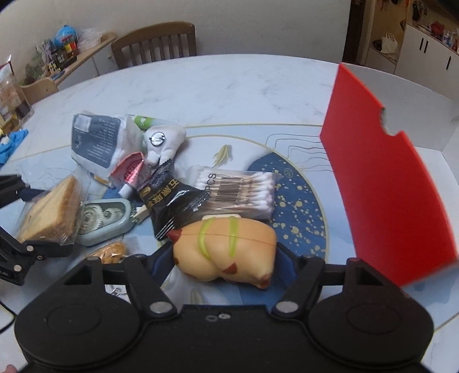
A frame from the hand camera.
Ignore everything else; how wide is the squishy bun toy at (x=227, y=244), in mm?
39 mm

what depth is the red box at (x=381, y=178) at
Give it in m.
0.130 m

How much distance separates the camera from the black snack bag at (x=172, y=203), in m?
0.173 m

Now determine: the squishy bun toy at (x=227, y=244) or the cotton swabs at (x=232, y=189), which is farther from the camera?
The cotton swabs

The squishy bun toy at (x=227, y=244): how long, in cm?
6.2 cm

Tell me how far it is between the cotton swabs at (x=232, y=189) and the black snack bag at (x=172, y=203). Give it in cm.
5.4 cm

